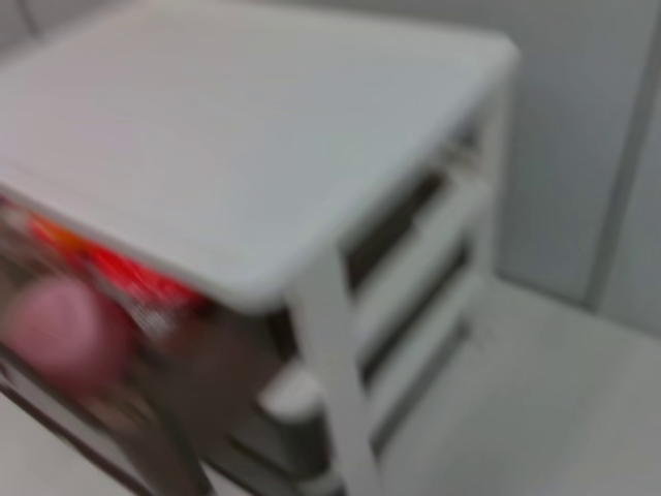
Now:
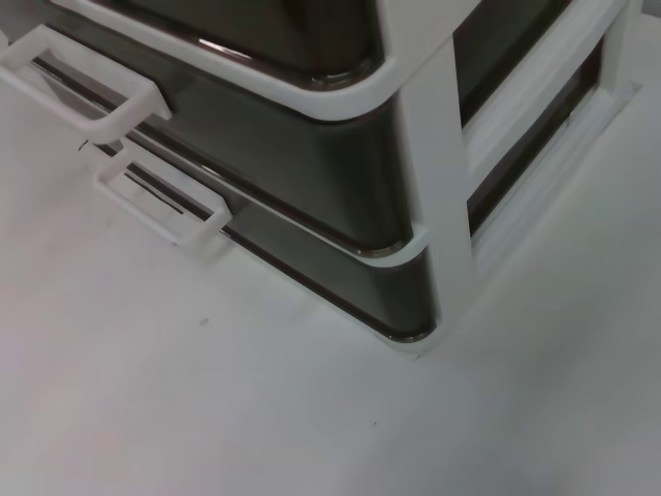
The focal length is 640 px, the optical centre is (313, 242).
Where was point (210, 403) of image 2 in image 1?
out of view
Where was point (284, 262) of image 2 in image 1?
[233, 477]
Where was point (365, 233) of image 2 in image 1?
[301, 473]
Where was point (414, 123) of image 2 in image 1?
[334, 409]
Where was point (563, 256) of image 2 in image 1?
[442, 469]
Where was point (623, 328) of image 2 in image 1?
out of view
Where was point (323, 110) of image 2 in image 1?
[279, 412]
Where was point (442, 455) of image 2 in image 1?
out of view
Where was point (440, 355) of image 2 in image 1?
out of view
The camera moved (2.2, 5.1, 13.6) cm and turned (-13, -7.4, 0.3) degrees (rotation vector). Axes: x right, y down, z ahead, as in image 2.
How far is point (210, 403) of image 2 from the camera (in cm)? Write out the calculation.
Same point in image 1: out of view, so can't triangulate
Depth by eye ≈ 36.6 cm
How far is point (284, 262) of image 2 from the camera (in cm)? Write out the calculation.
Same point in image 1: (233, 477)
Lens distortion: small
Without the rotation = (233, 477) rotated by (13, 7.4, -0.3) degrees = (319, 321)
Shift in y = 321 - 262 = 59 px
Pixels from centre = 321 - 242 = 79 px
Depth = (focal length * move down - pixels from centre * move ahead) / shift = (640 * 5.1 - 79 * 13.6) / 59 = (3264 - 1074.4) / 59 = 2189.6 / 59 = 37.1 cm
